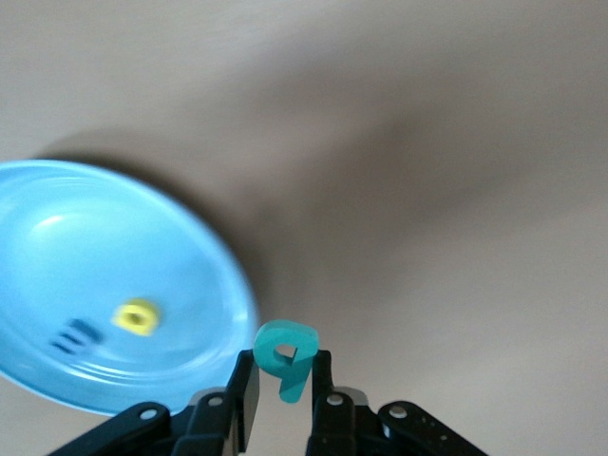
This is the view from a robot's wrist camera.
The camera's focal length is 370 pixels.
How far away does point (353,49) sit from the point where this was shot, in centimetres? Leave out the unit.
17.4

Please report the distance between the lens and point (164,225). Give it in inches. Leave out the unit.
8.4

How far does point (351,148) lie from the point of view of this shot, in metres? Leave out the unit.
0.195

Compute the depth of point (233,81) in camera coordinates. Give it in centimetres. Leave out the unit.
18.3

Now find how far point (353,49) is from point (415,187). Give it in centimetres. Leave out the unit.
7.8

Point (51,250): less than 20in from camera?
Yes.

